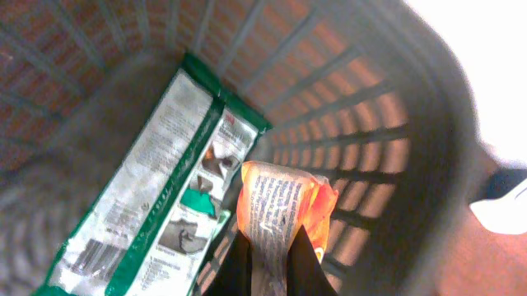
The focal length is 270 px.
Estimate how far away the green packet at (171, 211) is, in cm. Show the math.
True span ≈ 12.8 cm
Opposite edges: (113, 174), (213, 239)
Apparent span = √((213 − 113)² + (239 − 174)²) = 119 px
Depth = focal length × true span ÷ apparent span = 270 × 12.8 ÷ 119 = 29.0 cm
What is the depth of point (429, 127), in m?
0.18
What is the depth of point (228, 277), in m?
0.07
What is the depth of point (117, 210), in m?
0.26
